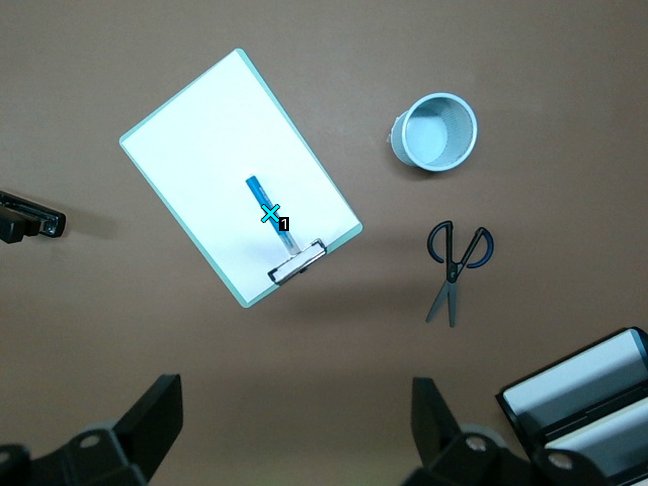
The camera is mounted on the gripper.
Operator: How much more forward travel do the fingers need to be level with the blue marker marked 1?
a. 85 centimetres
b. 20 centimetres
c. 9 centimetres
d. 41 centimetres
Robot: d
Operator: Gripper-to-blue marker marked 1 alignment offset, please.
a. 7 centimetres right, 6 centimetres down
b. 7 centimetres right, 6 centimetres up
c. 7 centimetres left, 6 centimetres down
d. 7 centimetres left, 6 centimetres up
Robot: d
